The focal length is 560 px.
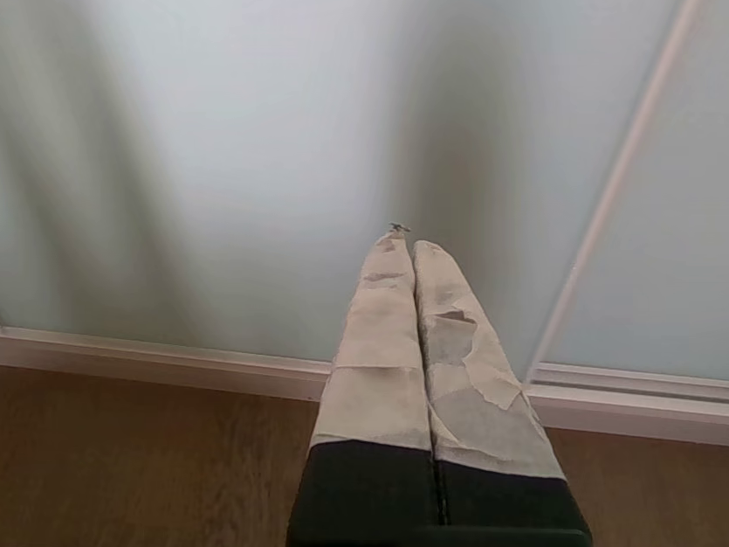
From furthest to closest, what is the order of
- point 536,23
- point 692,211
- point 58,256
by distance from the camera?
point 58,256 → point 692,211 → point 536,23

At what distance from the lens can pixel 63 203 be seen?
2.127ft

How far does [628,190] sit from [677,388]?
359mm

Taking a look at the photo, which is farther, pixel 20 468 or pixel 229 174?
pixel 20 468

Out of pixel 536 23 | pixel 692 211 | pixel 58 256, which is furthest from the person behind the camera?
pixel 58 256

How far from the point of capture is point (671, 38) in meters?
0.442

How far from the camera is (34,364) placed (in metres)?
0.882

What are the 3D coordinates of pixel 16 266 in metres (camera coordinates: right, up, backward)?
(-0.465, 0.009, -0.743)

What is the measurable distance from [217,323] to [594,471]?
578mm

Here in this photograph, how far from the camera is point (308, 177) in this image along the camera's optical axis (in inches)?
22.90

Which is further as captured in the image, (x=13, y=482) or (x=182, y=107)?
(x=13, y=482)

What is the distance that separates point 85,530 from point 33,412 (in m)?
0.214

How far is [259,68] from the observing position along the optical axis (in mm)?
501

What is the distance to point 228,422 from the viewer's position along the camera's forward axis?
84.4 cm

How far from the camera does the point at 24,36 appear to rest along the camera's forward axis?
1.650ft

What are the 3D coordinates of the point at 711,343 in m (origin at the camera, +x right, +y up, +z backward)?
(0.422, -0.086, -0.690)

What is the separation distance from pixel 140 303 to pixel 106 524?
0.297 metres

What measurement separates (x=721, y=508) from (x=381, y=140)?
702 millimetres

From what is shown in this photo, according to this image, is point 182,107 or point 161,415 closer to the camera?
point 182,107

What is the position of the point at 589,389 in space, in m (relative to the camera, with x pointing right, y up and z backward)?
(0.310, -0.161, -0.782)

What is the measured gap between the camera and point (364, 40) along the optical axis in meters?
0.472

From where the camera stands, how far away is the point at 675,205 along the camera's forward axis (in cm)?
55.2

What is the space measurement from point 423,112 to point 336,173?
0.365ft
